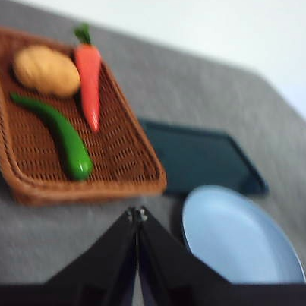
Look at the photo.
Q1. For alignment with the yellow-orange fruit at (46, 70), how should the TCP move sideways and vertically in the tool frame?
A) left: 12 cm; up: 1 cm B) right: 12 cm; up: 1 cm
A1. A

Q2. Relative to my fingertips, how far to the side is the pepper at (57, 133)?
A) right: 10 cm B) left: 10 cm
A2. B

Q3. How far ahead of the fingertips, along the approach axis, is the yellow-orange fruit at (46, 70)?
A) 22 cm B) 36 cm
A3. B

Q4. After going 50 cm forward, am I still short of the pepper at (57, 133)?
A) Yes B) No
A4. B

